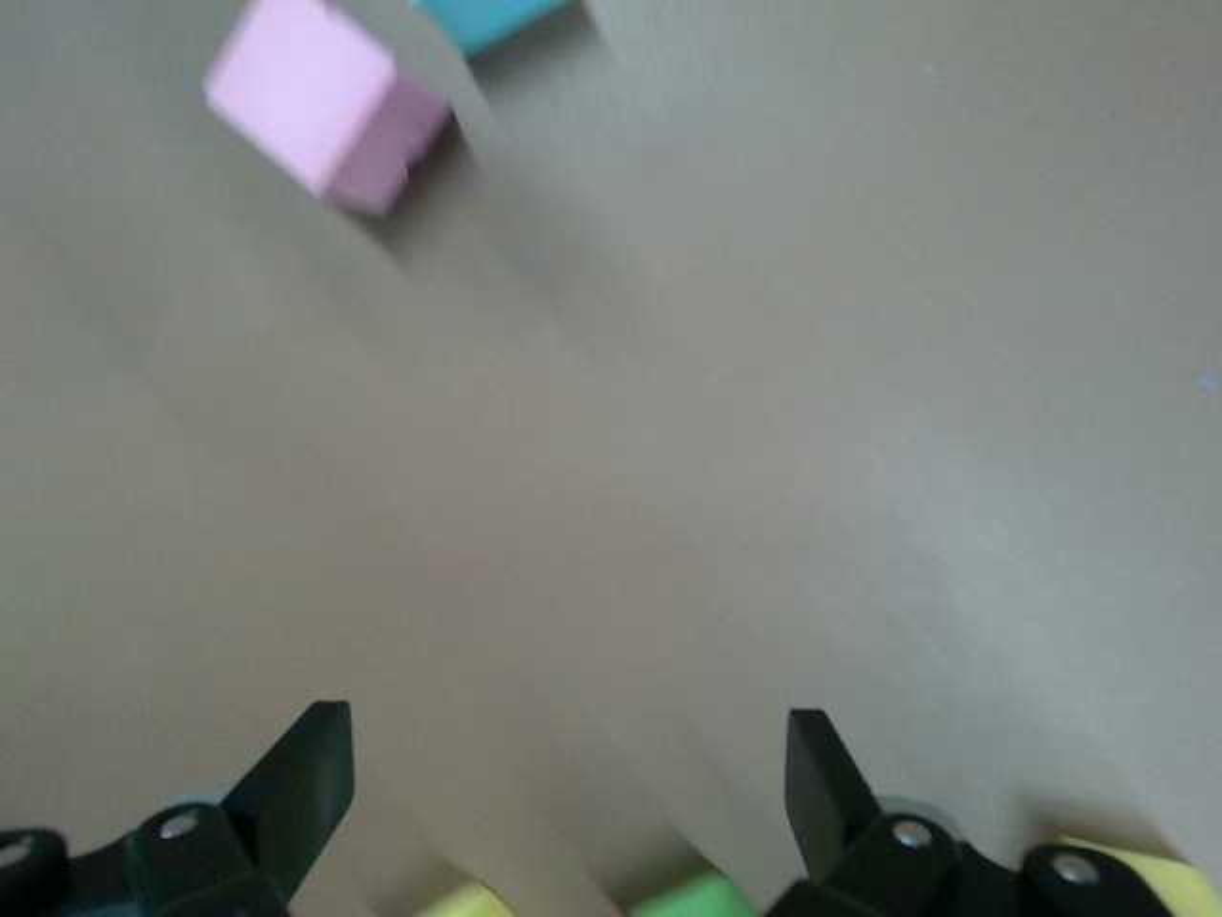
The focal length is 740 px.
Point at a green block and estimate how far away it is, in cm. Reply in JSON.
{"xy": [711, 887], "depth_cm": 40.8}
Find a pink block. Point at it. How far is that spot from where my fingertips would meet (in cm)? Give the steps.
Where the fingertips would meet: at (570, 746), depth ≈ 16.4 cm
Pink block: at (302, 81), depth ≈ 29.2 cm
Ahead = object depth - fingertip depth = 29.2 - 16.4 = 12.8 cm
Right of the fingertips ≈ -11.5 cm
Down from the fingertips ≈ -21.6 cm
Total distance = √(ahead² + right² + down²) = √(12.8² + (-11.5)² + (-21.6)²) = 27.6 cm
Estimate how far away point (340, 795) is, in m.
0.15
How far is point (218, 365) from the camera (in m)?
0.39
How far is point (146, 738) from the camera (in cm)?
44.0
